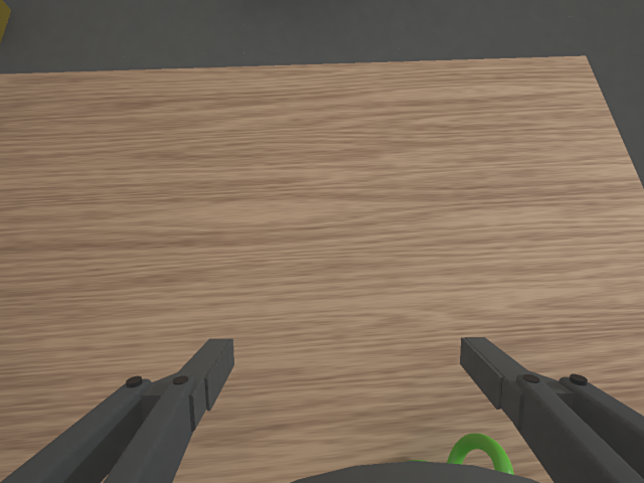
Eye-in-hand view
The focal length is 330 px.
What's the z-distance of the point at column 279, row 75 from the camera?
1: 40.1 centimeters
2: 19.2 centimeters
1

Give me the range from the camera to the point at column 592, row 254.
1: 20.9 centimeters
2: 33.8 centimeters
2

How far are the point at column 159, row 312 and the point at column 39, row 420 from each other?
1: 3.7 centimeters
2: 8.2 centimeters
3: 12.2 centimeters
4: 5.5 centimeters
3

